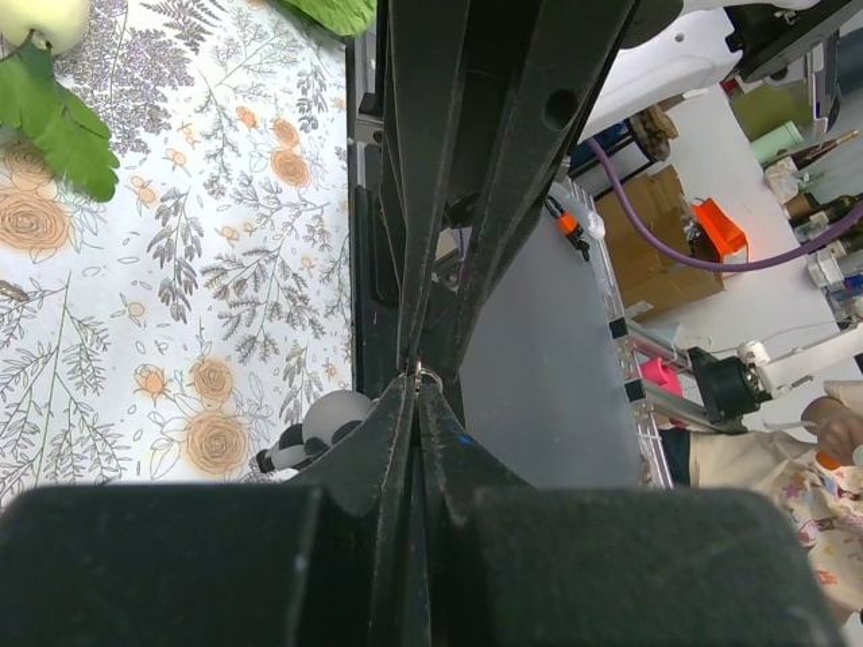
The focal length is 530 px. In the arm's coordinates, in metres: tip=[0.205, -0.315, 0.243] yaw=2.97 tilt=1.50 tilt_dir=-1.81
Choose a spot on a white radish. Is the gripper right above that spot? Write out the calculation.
White radish: pixel (58, 20)
Going straight down, the gripper lands at: (316, 443)
Offset right in the image ≈ -0.149 m
Offset up in the image ≈ 0.274 m
Image right, in the arm's axes = (cos(yaw), sin(yaw)) = (cos(2.97), sin(2.97)) = (-0.985, 0.171)
Image up, in the arm's axes = (-sin(yaw), cos(yaw)) = (-0.171, -0.985)
Move = offset right × image right + offset up × image up = -0.149 × (-0.985, 0.171) + 0.274 × (-0.171, -0.985) = (0.100, -0.295) m
Goal = tip + move = (0.205, -0.315) + (0.100, -0.295) = (0.305, -0.610) m
Distance to move = √(0.100² + (-0.295)²) = 0.311 m
Lined up (within 0.02 m)? 0.311 ≥ 0.02, so no
